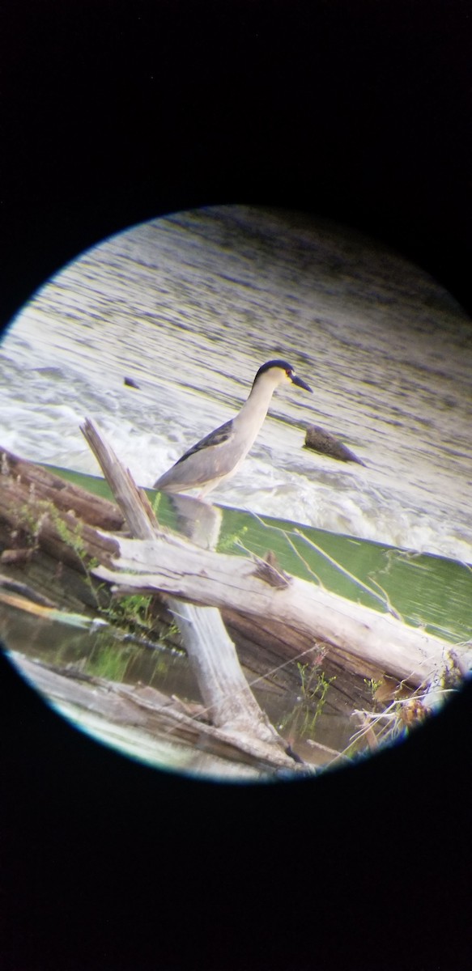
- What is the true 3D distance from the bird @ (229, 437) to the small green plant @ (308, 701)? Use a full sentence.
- The segment joining the bird @ (229, 437) and the small green plant @ (308, 701) has a length of 90 centimetres.
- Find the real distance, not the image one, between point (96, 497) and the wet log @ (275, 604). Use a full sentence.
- The wet log @ (275, 604) lies at a distance from point (96, 497) of about 67 centimetres.
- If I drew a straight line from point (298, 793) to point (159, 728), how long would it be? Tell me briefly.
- Point (298, 793) and point (159, 728) sit about 53 centimetres from each other.
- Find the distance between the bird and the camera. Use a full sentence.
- From the look of it, the bird is 294 centimetres from the camera.
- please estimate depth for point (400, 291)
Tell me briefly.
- Point (400, 291) appears at a camera distance of 312 centimetres.
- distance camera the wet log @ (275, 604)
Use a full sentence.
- The range from the camera to the wet log @ (275, 604) is 288 centimetres.
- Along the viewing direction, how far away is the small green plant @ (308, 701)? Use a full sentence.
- The distance from the camera to the small green plant @ (308, 701) is 289 centimetres.
